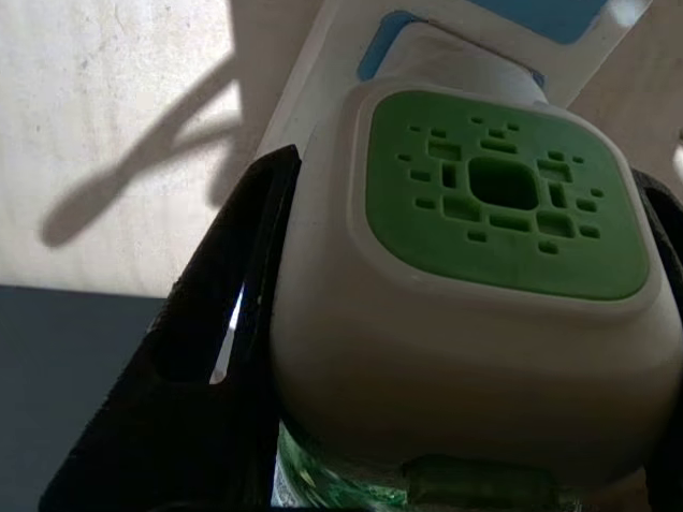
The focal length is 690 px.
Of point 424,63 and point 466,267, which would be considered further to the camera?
point 424,63

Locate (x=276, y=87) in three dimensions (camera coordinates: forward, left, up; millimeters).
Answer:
(190, 17, 46)

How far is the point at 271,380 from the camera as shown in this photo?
0.086m

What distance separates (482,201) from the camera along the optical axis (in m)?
0.084

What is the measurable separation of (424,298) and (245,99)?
134 millimetres

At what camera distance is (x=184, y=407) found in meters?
0.075

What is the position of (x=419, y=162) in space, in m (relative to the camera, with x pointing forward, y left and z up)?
(0.088, -0.010, 0.012)

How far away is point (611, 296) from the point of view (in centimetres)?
7.6

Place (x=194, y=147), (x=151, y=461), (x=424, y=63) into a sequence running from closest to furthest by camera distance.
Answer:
(x=151, y=461) → (x=424, y=63) → (x=194, y=147)

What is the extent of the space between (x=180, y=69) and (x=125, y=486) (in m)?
0.145

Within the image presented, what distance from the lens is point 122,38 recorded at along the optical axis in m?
0.187

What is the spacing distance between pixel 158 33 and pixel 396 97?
0.110 m

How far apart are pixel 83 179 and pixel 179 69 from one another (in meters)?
0.057

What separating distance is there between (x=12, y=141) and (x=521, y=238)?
7.36 inches

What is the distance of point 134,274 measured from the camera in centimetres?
25.1

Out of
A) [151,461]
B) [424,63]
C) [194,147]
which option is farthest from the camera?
[194,147]

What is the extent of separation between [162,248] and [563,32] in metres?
0.156

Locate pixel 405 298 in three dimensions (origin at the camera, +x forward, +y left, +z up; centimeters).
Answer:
(7.4, -0.7, -0.4)

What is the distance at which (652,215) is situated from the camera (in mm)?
97

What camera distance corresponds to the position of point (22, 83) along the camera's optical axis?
0.203 metres

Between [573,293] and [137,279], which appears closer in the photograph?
[573,293]

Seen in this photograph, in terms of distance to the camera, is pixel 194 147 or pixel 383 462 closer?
pixel 383 462

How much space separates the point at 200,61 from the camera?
0.618ft
